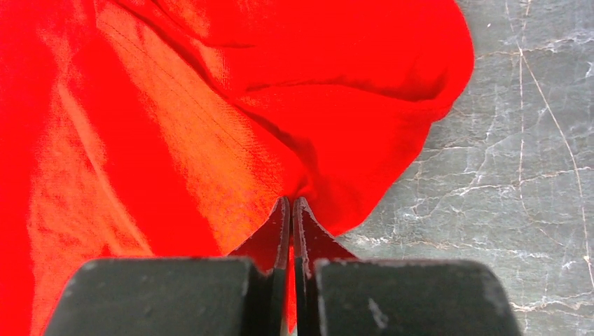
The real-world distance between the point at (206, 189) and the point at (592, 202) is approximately 0.196 meters.
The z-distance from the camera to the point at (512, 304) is 0.162 meters.
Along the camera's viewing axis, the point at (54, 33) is 0.179 meters out.
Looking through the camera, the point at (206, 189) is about 0.181 meters away.
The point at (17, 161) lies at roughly 0.212 meters from the camera.
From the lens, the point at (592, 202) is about 0.141 meters away.
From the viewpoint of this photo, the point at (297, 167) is 0.156 meters away.
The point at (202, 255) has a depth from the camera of 0.191 meters.
